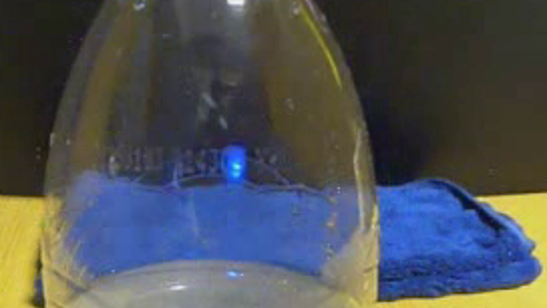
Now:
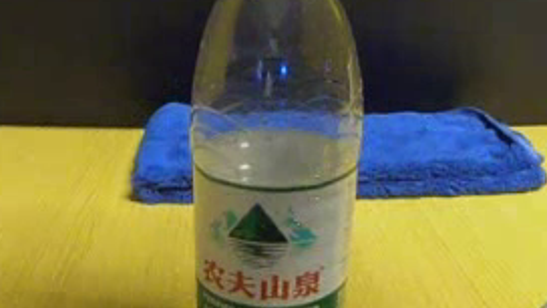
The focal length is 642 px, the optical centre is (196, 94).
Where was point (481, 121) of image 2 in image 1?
[456, 198]
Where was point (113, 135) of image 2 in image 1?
[14, 207]
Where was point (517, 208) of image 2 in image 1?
[510, 307]
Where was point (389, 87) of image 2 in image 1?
hidden
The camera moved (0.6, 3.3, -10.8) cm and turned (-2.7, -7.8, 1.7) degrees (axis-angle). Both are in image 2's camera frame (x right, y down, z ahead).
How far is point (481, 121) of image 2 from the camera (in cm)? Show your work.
Same point in image 1: (456, 198)
Lens distortion: too large to triangulate
Estimated depth ≈ 55.3 cm
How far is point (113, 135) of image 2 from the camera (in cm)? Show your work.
Same point in image 1: (14, 207)
Lens distortion: too large to triangulate
Estimated depth ≈ 57.7 cm
